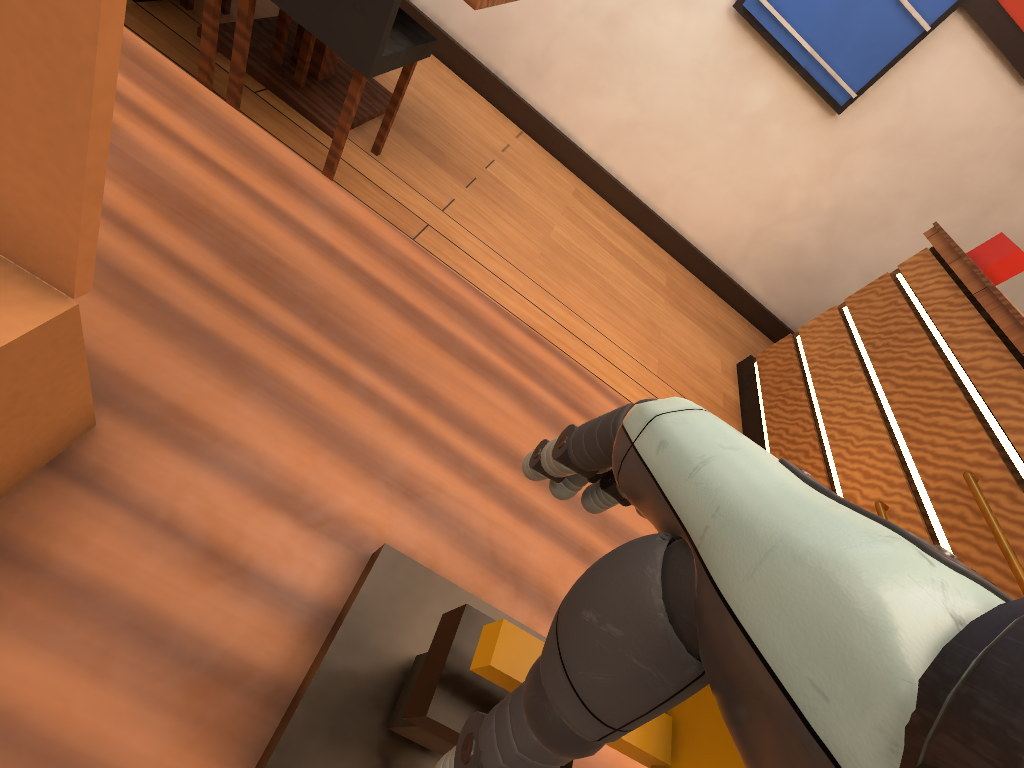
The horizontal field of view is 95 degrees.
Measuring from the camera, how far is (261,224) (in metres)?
0.408

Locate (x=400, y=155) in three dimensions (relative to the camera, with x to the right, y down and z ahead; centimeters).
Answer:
(-47.4, -97.1, 200.1)

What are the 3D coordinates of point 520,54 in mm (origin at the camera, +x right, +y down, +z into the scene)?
(48, -1847, 2638)

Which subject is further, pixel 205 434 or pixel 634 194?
pixel 634 194

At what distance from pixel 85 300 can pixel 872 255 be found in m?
3.535

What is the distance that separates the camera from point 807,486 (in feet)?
0.300

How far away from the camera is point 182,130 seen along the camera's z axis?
1.364ft

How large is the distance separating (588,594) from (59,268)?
0.760 feet

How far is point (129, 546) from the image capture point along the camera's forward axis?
24.9 centimetres

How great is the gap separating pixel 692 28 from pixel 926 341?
6.049ft

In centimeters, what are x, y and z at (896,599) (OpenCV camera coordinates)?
(5.0, 2.8, 6.2)

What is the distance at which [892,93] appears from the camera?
2.303 meters

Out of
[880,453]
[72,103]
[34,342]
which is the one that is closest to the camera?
[72,103]

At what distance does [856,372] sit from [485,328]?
208.3 cm

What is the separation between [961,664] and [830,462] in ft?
7.077

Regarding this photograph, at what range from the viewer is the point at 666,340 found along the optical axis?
95.56 inches

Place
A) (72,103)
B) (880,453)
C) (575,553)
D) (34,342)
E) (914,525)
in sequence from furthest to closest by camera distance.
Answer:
(880,453), (914,525), (575,553), (34,342), (72,103)

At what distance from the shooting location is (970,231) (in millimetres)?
2576

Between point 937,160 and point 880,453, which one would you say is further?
point 937,160

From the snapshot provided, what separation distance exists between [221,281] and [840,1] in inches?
115.72

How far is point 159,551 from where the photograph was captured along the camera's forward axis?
254mm

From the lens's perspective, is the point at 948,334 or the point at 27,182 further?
the point at 948,334

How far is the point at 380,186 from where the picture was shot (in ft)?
5.953
